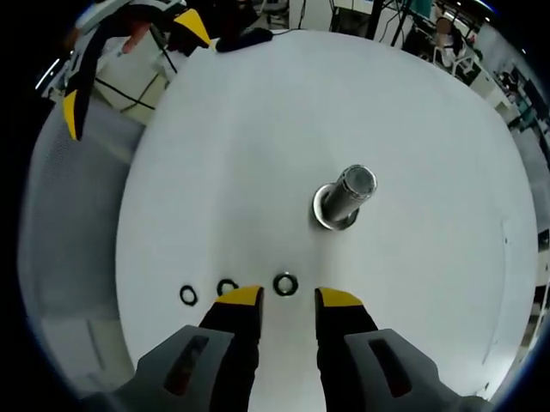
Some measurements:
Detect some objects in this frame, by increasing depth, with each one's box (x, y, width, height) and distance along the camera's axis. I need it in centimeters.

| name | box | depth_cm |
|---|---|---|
| metal bolt | [313, 165, 64, 65] | 10.4 |
| black rubber ring | [217, 279, 22, 17] | 13.2 |

